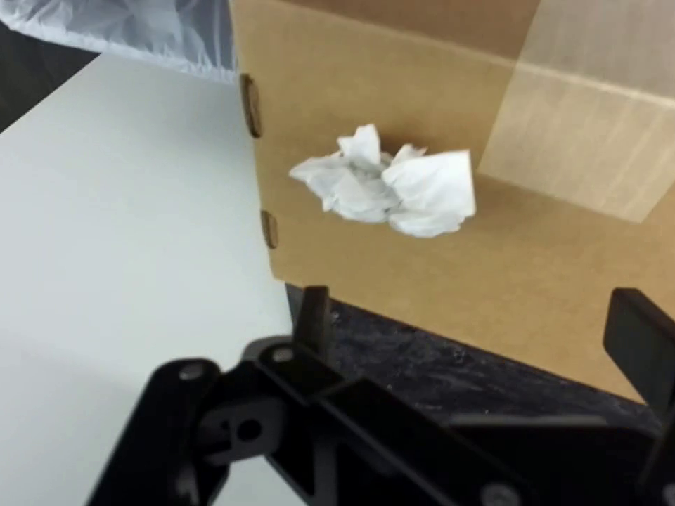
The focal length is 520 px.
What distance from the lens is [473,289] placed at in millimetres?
300

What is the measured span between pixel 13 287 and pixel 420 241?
2.037ft

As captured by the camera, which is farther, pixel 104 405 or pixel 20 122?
pixel 20 122

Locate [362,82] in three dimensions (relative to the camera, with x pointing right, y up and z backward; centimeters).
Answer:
(1.1, 7.3, -22.1)

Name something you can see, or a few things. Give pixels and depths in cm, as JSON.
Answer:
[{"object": "box", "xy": [525, 254], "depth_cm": 26.0}, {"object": "paper", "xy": [401, 193], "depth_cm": 22.0}]

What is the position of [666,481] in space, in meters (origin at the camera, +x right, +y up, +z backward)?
(0.046, -0.032, -0.069)

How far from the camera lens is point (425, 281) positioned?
0.311m

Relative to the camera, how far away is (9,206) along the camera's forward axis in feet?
2.558

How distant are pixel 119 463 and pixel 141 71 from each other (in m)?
1.002

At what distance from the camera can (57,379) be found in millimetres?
618

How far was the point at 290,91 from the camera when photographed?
9.48 inches

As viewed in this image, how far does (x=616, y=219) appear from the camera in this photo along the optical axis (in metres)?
0.222

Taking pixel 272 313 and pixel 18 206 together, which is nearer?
pixel 272 313

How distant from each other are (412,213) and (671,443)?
15.5 cm

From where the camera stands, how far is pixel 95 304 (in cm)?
67.4

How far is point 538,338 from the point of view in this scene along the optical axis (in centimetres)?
31.1

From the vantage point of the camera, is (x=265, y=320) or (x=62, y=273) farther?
(x=62, y=273)

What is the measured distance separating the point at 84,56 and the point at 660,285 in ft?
6.400
